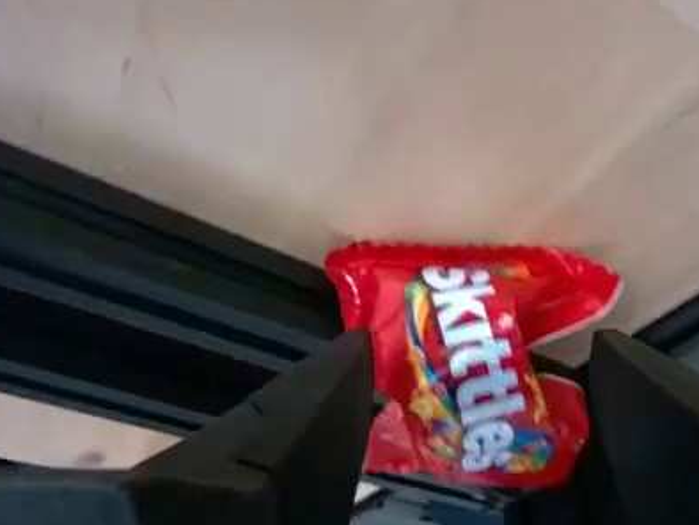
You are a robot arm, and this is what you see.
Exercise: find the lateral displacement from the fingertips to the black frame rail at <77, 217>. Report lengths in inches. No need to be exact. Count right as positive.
-3
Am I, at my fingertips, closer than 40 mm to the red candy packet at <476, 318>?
Yes.
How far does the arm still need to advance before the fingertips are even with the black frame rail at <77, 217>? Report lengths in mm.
11
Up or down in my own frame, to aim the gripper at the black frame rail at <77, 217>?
up
